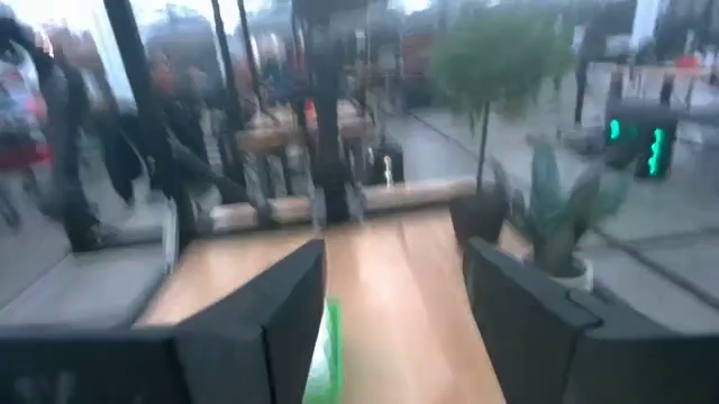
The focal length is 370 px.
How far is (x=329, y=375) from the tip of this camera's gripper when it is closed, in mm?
370

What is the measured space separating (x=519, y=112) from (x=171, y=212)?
2.455 feet

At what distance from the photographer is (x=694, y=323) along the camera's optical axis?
5.131 ft

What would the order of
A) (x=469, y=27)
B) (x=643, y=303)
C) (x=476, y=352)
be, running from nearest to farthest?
(x=476, y=352), (x=469, y=27), (x=643, y=303)

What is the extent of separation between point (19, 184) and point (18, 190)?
0.048m

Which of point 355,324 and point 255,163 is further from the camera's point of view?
point 255,163

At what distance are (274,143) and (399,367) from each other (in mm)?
1736

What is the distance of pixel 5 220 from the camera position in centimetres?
288.7

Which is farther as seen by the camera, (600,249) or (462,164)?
(462,164)

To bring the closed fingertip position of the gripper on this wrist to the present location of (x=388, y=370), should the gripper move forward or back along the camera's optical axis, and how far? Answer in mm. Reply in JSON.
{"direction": "forward", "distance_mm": 367}

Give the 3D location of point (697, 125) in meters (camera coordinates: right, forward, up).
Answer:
(2.970, 3.164, 0.671)

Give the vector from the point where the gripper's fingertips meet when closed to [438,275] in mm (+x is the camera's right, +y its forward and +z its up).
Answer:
(134, 554, -117)

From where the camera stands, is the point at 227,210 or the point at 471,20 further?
the point at 227,210

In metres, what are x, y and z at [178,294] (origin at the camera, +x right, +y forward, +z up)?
(-0.354, 0.705, -0.182)

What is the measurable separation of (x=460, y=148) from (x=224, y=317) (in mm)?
4516

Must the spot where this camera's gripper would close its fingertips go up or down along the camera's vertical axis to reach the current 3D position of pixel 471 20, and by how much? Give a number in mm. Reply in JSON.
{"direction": "up", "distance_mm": 294}

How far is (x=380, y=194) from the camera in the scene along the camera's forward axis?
988 mm

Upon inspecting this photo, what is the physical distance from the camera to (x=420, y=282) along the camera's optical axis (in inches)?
25.65

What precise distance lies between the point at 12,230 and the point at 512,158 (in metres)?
4.483

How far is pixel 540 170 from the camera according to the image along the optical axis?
1.665 feet

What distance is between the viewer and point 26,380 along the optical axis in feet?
0.118

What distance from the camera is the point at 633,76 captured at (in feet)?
11.125

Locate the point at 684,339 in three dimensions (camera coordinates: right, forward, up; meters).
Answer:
(0.036, 0.040, -0.015)

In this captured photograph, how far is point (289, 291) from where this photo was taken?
0.238 feet

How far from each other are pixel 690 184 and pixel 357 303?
11.527ft

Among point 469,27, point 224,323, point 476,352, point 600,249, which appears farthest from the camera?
point 600,249

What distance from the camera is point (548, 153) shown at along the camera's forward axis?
1.766 ft
